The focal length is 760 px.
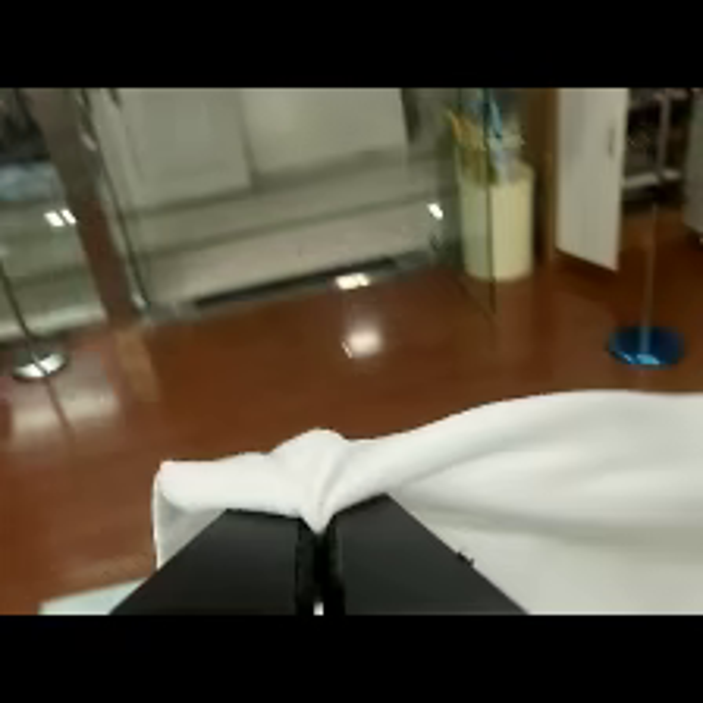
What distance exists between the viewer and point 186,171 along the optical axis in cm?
205.2

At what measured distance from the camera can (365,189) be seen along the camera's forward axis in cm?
219.9

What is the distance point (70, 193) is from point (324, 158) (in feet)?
2.291

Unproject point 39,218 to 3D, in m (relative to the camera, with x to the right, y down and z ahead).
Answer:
(-0.768, -0.389, 2.014)

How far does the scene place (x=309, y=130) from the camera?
6.835ft

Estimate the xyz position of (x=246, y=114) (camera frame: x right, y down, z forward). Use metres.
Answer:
(-0.216, -0.669, 2.022)

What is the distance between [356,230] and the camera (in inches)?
88.48

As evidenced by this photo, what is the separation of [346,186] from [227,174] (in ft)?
1.137

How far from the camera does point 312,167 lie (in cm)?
213.4

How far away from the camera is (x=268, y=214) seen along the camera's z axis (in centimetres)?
216.4

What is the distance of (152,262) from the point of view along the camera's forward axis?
7.024 ft

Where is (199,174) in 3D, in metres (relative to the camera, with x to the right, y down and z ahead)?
(-0.349, -0.519, 2.063)

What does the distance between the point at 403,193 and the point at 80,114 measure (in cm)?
91.8

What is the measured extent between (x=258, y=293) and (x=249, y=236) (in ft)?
0.541

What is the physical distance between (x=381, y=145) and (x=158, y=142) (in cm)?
62.2

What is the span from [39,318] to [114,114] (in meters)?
0.615

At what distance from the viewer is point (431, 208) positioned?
7.447 ft

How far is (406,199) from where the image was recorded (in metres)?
2.240
